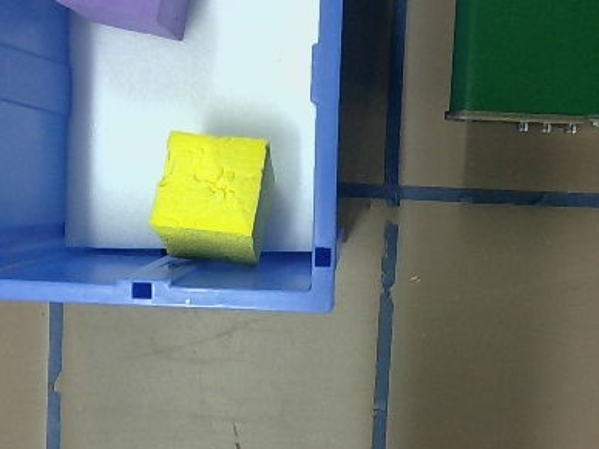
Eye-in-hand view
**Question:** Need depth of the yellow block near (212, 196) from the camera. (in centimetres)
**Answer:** Approximately 41.3 cm.

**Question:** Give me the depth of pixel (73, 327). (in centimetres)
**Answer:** Approximately 53.3 cm.

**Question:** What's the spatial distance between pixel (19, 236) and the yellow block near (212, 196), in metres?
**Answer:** Approximately 0.121 m.

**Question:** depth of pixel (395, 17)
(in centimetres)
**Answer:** Approximately 49.4 cm.

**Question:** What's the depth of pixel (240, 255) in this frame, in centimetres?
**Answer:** Approximately 43.7 cm.

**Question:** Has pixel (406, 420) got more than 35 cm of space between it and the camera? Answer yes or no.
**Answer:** Yes.

